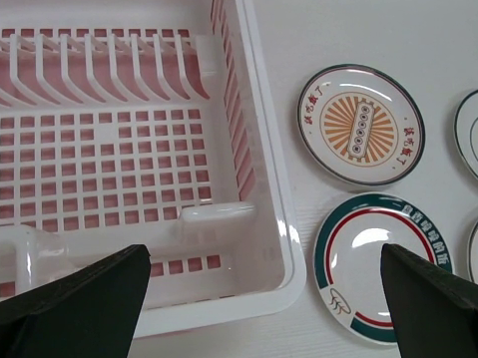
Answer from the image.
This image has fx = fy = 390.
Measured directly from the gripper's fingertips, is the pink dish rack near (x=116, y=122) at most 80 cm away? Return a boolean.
true
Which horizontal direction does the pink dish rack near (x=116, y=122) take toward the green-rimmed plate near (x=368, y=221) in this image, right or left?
right
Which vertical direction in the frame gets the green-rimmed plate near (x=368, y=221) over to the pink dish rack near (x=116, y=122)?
up
